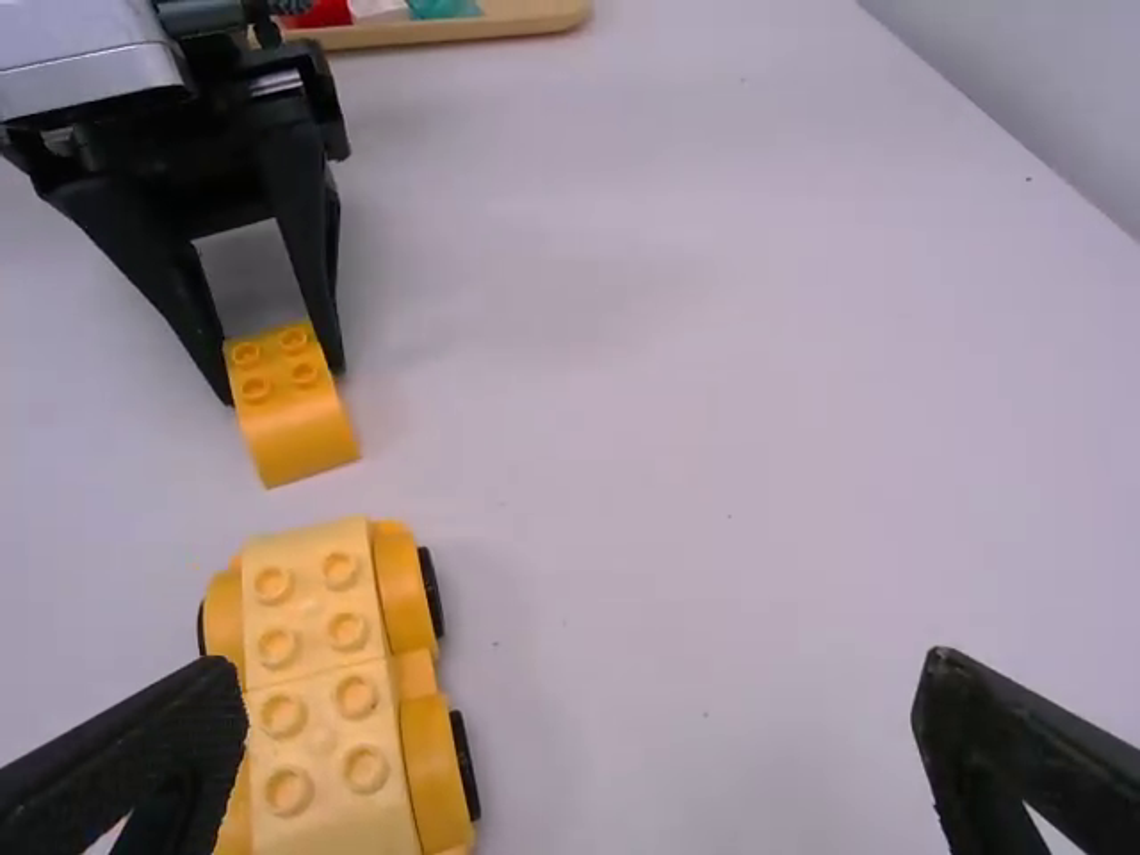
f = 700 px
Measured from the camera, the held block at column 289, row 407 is 0.228 m away.
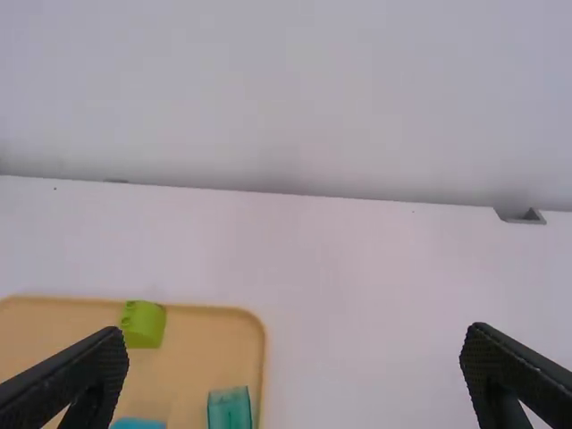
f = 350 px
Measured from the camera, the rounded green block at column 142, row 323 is 0.309 m away.
